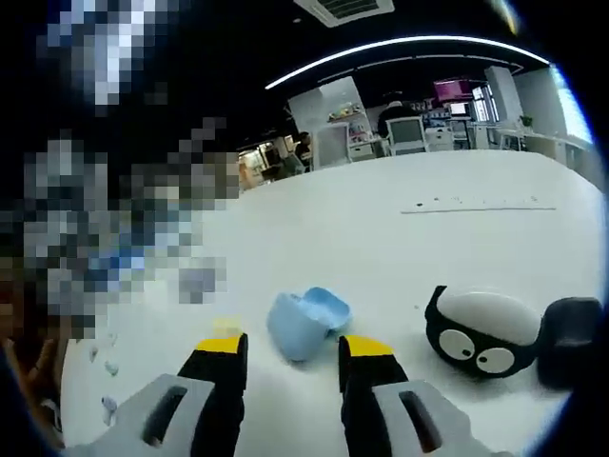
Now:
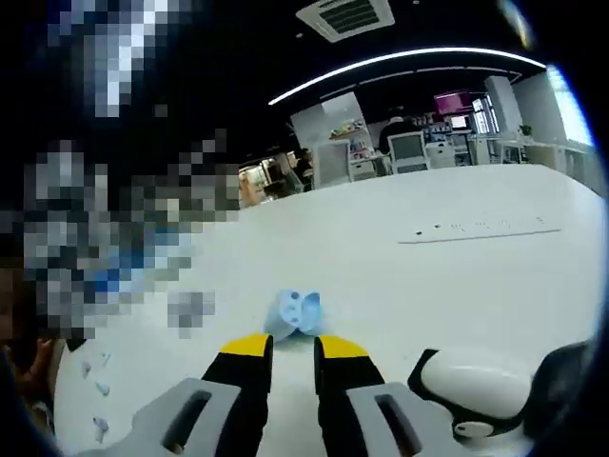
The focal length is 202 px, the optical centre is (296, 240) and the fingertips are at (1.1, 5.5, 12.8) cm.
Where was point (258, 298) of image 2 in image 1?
[261, 275]
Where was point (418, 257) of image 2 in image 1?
[418, 226]
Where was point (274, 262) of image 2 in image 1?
[275, 239]
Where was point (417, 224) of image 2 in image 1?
[417, 197]
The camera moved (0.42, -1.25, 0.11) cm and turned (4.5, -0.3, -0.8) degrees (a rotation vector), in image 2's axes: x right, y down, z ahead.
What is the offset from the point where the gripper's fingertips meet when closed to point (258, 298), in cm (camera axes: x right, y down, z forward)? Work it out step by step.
Match in image 1: (261, 275)
Lens distortion: small
Without the rotation = (261, 275) rotated by (-4.5, 0.3, 0.8) degrees = (261, 291)
Shift in y = 291 − 298 = -7 px, too small to triangulate
Depth by eye ≈ 25.1 cm
Right of the camera ≈ -5.0 cm
Down from the camera ≈ 7.5 cm
Offset = (right, down, depth) − fingertips = (-5.0, 7.5, 25.1) − (1.1, 5.5, 12.8) = (-6.1, 2.0, 12.3) cm
Is that point where the fingertips would close? no
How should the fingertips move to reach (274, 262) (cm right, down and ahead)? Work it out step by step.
Match in image 1: (275, 239)
Lens distortion: small
Without the rotation = (275, 239) rotated by (-4.5, 0.3, 0.8) degrees = (276, 255)
Shift in y = 255 − 262 = -7 px, too small to triangulate
Depth by eye ≈ 33.8 cm
Right of the camera = (x − centre x) × depth ÷ focal length = (274 − 296) × 33.8 ÷ 202 = -3.7 cm
Down from the camera = (y − centre y) × depth ÷ focal length = (262 − 240) × 33.8 ÷ 202 = 3.7 cm
Offset = (right, down, depth) − fingertips = (-3.7, 3.7, 33.8) − (1.1, 5.5, 12.8) = (-4.8, -1.8, 21.0) cm
Is that point where the fingertips would close? no
